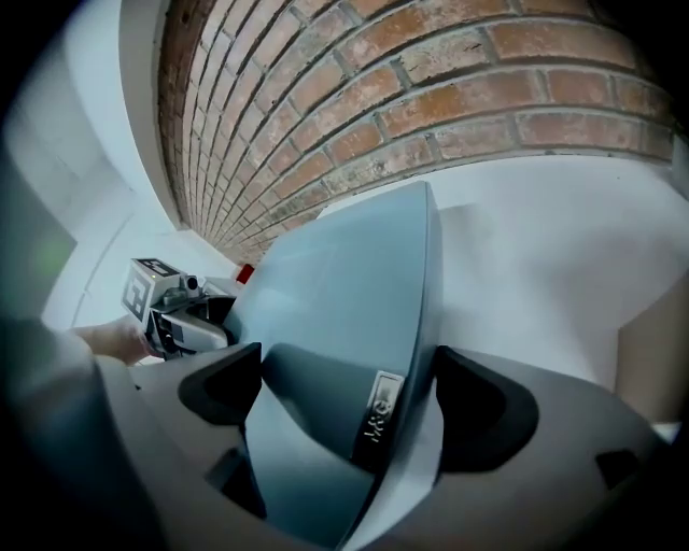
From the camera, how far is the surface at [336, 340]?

The depth is 9.4 cm.

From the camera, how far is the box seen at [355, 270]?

The depth is 11.2 cm.

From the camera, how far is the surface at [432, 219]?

The depth is 10.9 cm.

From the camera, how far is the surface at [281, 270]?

The depth is 15.7 cm.

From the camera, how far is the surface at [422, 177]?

The depth is 23.7 cm.

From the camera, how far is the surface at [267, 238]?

The depth is 75.8 cm.

